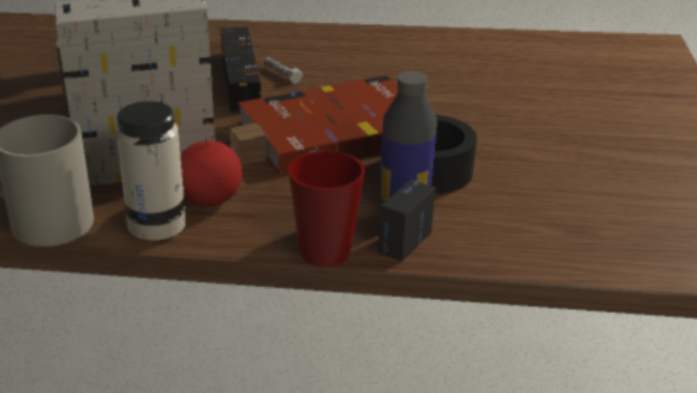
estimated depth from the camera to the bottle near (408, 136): 96cm
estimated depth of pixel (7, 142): 95cm
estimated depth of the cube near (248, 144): 109cm
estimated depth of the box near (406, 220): 93cm
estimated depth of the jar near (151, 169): 91cm
